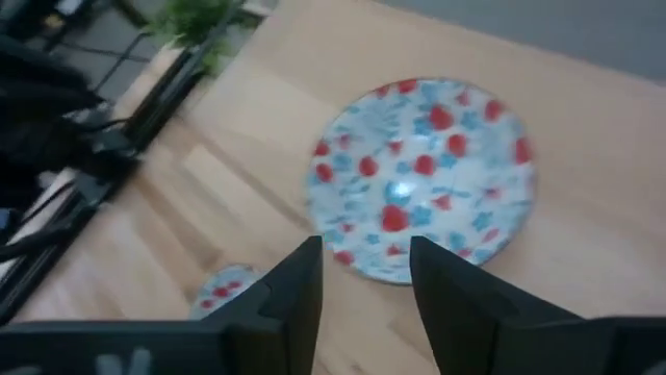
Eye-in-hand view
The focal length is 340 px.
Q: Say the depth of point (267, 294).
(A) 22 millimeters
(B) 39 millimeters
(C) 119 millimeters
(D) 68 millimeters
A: D
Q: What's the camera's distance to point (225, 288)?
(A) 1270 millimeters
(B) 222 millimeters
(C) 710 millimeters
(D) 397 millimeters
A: D
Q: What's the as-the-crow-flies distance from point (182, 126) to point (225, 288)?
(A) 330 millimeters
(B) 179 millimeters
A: A
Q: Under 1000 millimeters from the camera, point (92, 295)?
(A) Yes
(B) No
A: A
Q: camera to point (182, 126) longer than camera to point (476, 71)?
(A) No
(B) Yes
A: B
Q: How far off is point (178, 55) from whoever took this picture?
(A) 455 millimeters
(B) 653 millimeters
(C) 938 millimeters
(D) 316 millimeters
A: B
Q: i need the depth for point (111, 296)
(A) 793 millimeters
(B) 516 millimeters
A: B
